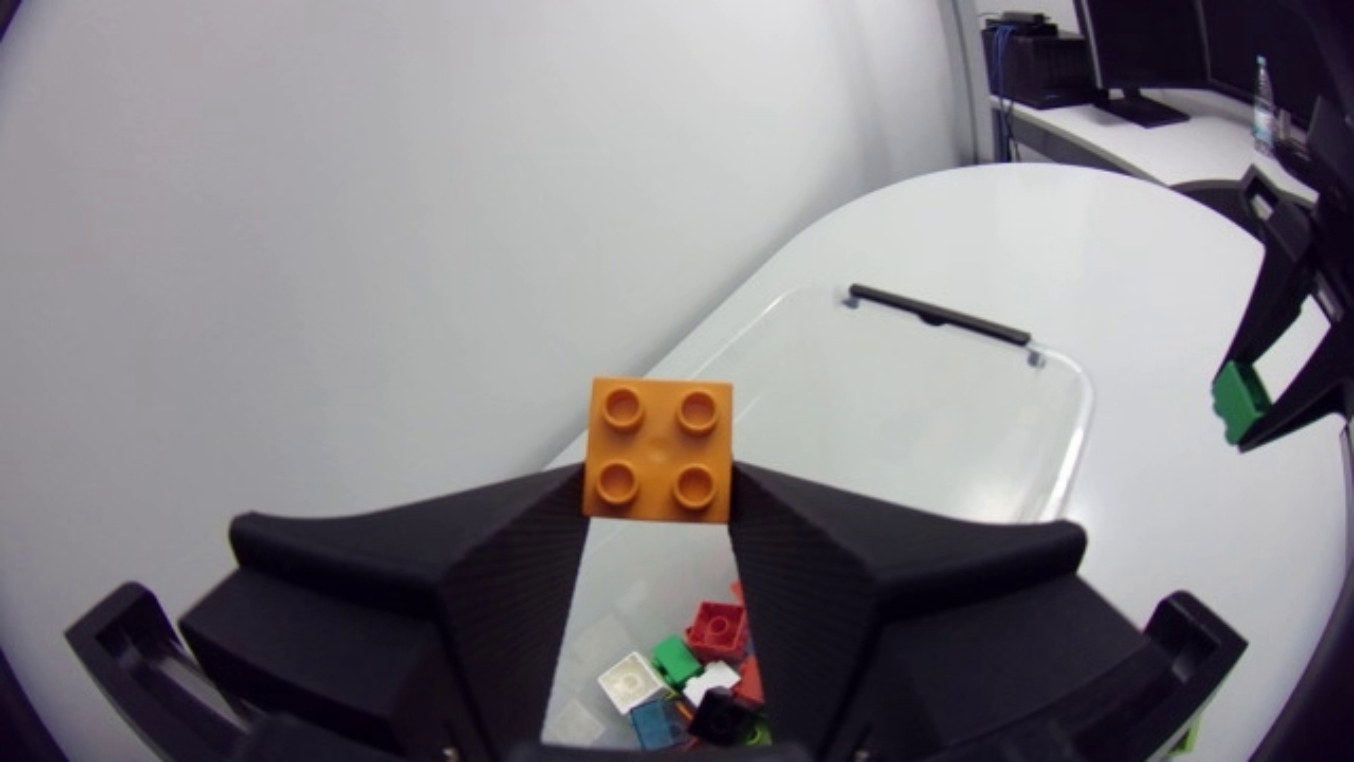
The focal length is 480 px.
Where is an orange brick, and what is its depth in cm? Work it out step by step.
Pixel: (661, 422)
Edges: (586, 445), (729, 453)
Span in pixels = sqrt((729 - 586)**2 + (453 - 445)**2) = 143 px
True span ~ 3.0 cm
Distance from the camera = focal length * true span / span in pixels = 480 * 3.0 / 143 = 10.1 cm
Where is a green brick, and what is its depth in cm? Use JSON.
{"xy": [673, 663], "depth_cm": 25.3}
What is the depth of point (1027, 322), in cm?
39.6
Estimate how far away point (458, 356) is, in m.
0.41
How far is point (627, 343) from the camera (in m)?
0.55
